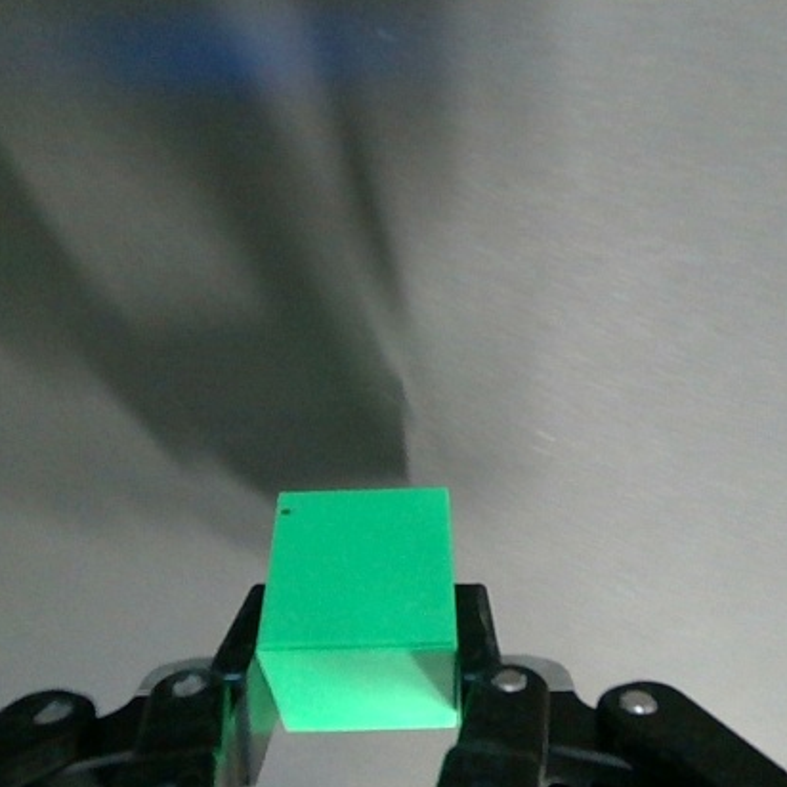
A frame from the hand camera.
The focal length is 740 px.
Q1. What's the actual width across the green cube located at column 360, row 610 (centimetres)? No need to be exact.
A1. 3

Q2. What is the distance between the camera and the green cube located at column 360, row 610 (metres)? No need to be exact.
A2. 0.13

